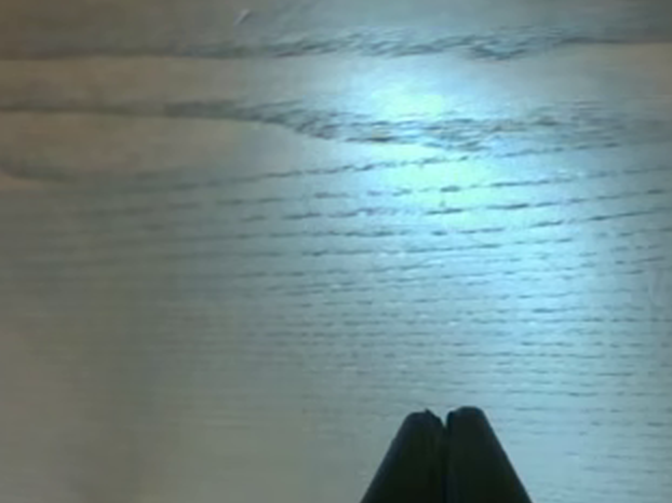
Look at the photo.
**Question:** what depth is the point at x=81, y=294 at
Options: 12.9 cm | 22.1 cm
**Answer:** 22.1 cm

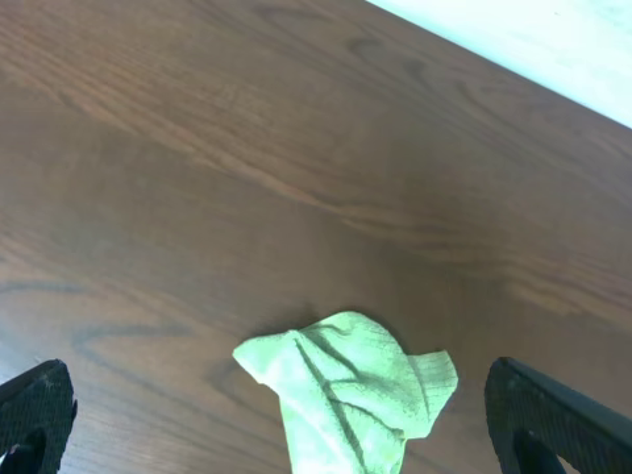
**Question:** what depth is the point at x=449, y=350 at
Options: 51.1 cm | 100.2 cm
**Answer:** 51.1 cm

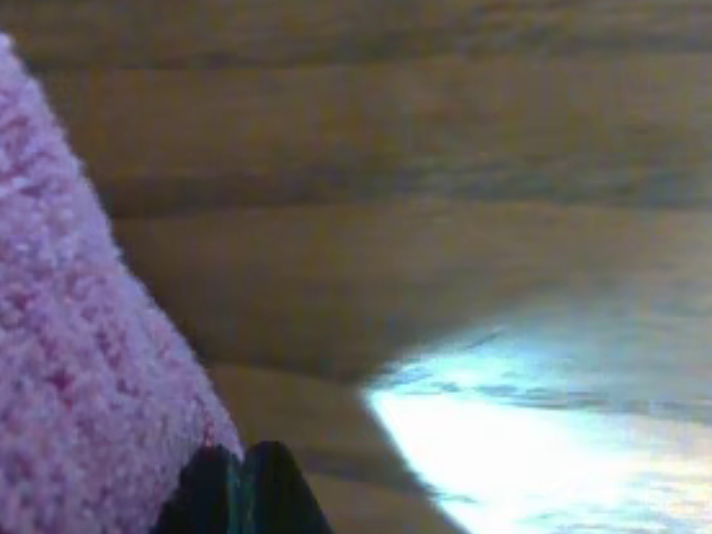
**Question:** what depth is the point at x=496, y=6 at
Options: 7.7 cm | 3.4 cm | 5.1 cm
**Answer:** 7.7 cm

